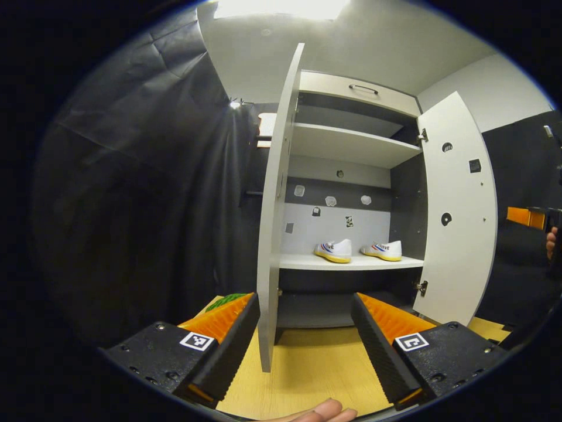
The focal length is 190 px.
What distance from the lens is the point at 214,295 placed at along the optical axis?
3.053ft

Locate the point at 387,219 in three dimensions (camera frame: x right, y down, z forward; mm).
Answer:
(470, 43, 734)

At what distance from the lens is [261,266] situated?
0.211 m

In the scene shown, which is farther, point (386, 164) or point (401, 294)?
point (386, 164)

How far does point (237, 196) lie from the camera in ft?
3.405

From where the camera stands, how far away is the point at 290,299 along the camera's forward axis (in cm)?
58.7

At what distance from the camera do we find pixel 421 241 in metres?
0.483

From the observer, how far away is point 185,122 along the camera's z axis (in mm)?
599

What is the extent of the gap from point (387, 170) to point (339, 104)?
1.343ft

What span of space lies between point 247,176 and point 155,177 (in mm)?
594

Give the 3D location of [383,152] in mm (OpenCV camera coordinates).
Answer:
(379, -256, 593)

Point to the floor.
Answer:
(312, 369)

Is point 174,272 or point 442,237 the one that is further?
point 174,272

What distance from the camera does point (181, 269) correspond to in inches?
28.41

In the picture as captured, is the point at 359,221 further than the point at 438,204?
Yes

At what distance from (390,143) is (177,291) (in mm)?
1048

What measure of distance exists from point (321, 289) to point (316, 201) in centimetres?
41.2

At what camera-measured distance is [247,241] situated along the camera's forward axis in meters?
1.016

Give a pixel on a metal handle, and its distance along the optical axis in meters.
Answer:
[363,89], 0.521 meters

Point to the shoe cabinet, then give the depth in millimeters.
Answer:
[350, 143], 587 millimeters
